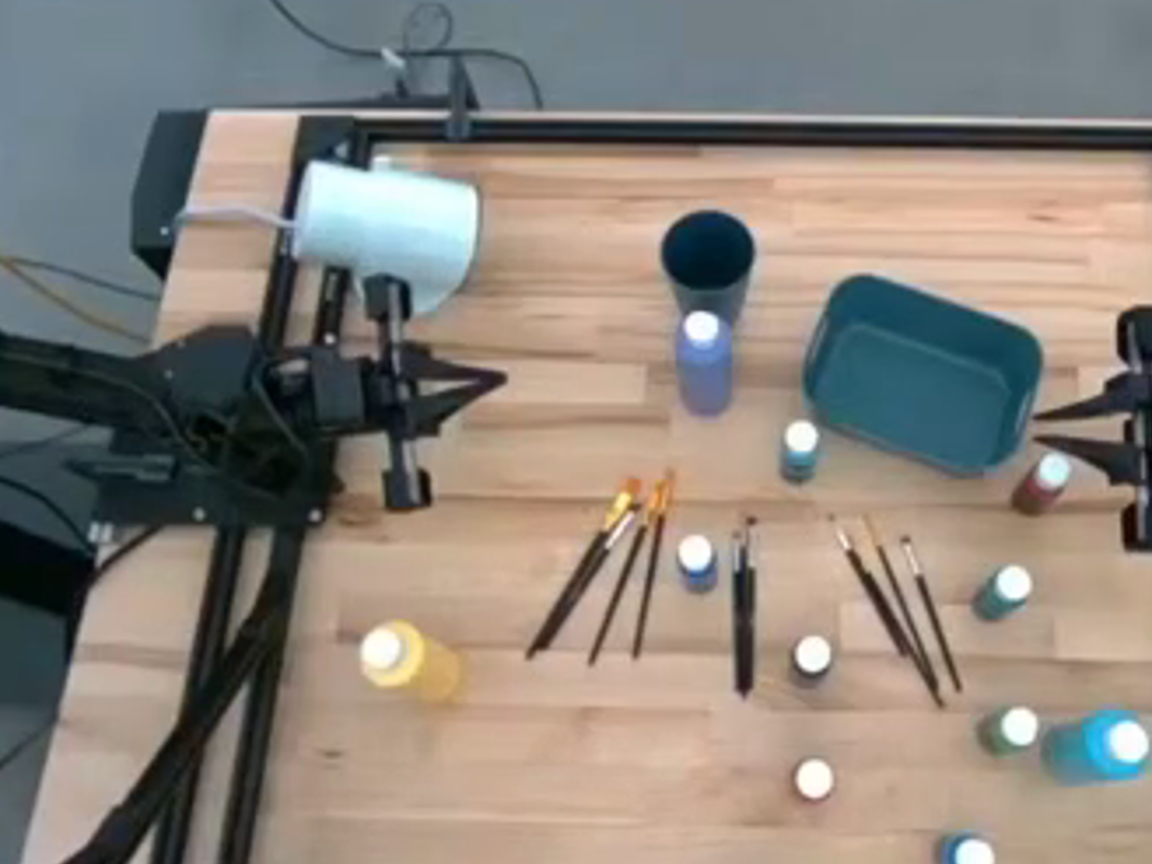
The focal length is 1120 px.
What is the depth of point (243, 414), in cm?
79.9
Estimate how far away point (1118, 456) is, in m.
0.843
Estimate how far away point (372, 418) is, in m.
0.832
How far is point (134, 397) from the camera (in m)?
0.851
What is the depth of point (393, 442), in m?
0.852
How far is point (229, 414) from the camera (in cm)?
79.3
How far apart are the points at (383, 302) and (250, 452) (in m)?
0.195
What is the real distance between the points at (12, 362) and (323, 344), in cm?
26.9
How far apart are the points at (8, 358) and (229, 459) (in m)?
0.177
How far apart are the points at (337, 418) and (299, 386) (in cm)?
8.1
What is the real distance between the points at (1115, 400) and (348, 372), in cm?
56.7
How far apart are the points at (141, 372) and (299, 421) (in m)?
0.137
